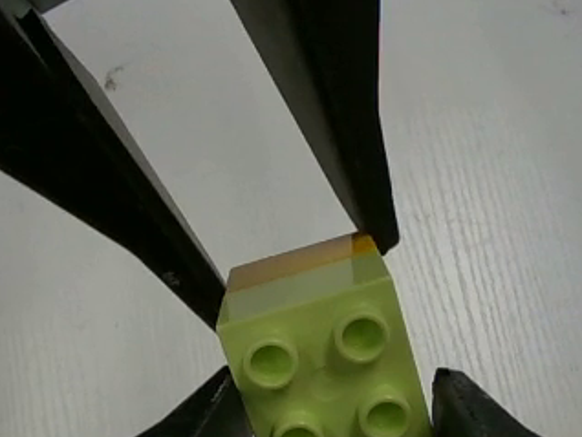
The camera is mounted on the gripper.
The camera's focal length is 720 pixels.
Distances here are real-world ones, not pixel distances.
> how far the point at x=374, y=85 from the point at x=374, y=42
It comes to 0.3 inches.
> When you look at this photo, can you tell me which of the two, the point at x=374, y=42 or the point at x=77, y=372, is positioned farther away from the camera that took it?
Farther: the point at x=77, y=372
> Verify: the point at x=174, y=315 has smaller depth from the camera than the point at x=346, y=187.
No.
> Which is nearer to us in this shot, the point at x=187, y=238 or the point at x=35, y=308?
The point at x=187, y=238 sits closer.
